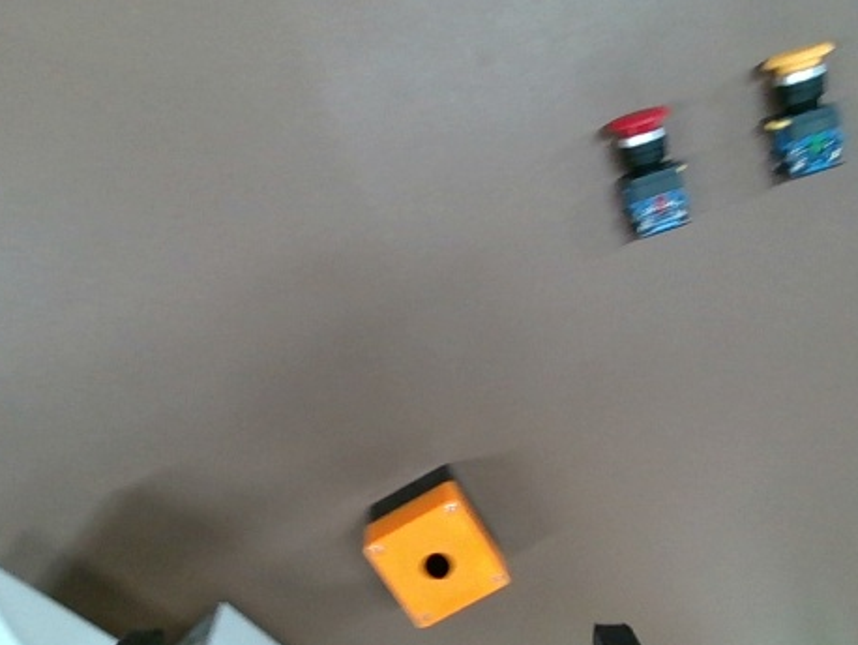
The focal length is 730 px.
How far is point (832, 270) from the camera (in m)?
0.52
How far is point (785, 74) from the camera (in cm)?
45.7
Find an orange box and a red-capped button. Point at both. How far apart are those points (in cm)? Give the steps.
Orange box: at (429, 546), depth ≈ 50.0 cm
Red-capped button: at (650, 119), depth ≈ 45.2 cm
Difference across the image ≈ 31.1 cm
Depth difference = 50.0 - 45.2 = 4.8 cm
Distance = √(difference across the image² + depth difference²) = √(31.1² + 4.8²) = 31.5 cm
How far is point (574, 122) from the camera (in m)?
0.48
